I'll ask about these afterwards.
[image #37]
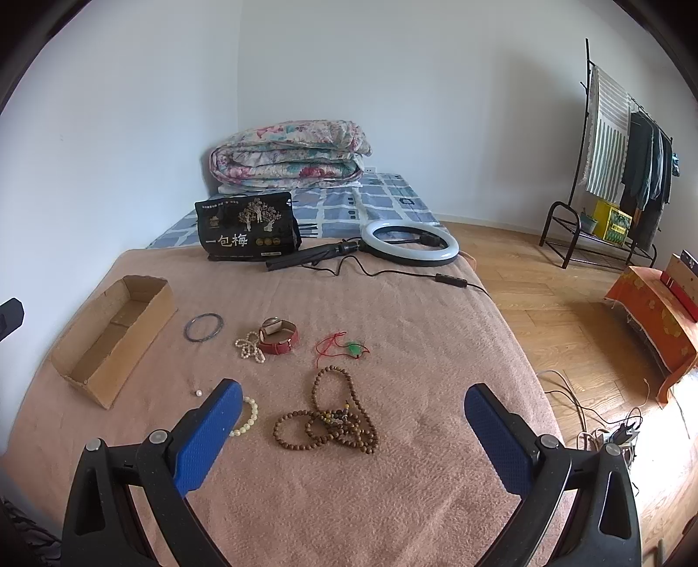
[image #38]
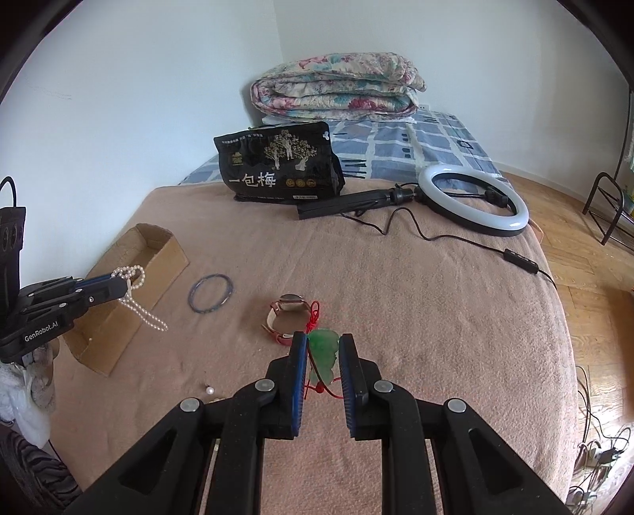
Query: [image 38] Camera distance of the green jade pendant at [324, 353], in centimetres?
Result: 11.8
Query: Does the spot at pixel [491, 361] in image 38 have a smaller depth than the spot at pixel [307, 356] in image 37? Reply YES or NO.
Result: YES
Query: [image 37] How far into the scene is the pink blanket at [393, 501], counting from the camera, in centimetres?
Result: 21.6
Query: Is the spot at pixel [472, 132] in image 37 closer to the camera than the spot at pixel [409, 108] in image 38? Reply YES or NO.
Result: NO
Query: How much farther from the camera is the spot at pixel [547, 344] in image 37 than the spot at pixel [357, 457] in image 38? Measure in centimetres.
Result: 66.2
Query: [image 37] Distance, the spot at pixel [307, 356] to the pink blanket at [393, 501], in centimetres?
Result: 22.7
